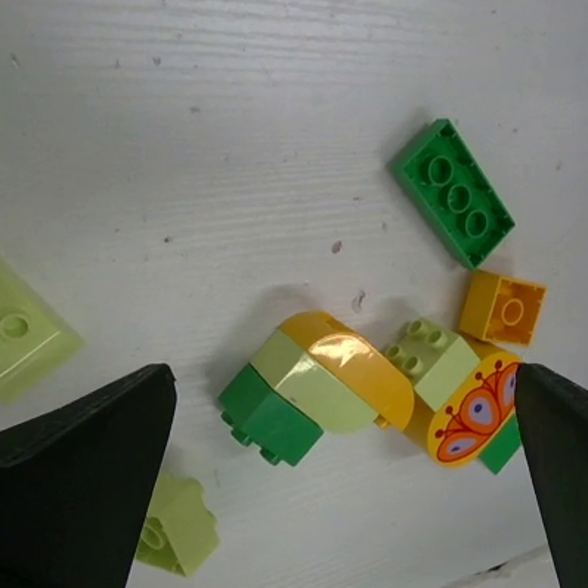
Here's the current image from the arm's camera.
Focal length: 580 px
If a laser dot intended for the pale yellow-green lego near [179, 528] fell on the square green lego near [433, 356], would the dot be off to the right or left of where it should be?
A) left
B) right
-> B)
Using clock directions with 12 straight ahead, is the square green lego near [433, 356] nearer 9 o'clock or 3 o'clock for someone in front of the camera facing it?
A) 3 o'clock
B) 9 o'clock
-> B)
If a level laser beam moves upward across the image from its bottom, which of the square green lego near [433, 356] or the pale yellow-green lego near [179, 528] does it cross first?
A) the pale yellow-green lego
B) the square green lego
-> A)
